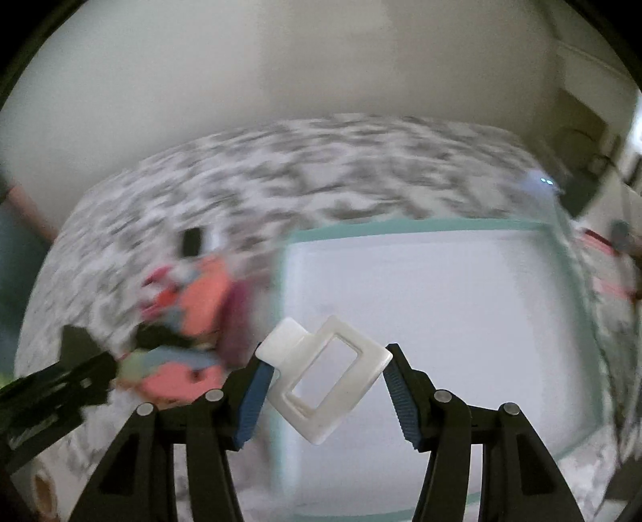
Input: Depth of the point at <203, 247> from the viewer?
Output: ~20.9cm
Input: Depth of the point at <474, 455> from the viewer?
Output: ~12.8cm
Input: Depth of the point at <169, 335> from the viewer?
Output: ~18.6cm
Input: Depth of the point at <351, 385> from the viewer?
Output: ~9.0cm
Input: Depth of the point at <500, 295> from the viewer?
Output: ~18.6cm
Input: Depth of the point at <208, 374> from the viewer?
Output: ~16.7cm
